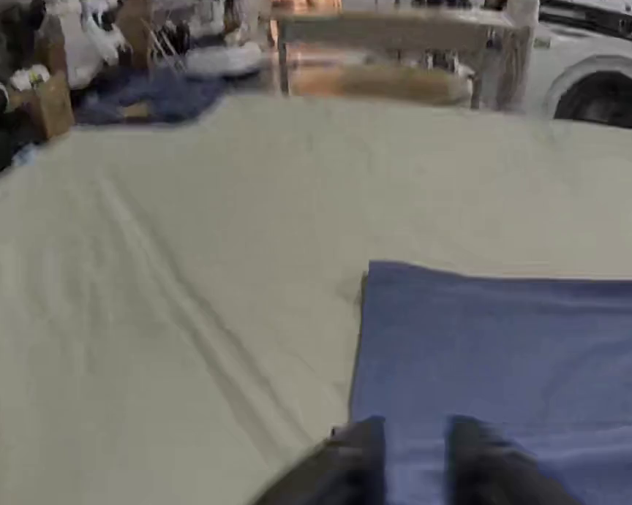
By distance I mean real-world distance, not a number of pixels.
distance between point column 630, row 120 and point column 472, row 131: 84.2 cm.
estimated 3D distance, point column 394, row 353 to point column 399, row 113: 62.8 cm.
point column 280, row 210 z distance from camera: 48.7 cm.
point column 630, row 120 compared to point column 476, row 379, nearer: Point column 476, row 379.
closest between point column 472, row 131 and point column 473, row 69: Point column 472, row 131.
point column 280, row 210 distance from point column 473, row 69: 127.6 cm.
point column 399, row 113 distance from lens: 80.5 cm.
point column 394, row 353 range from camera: 30.2 cm.
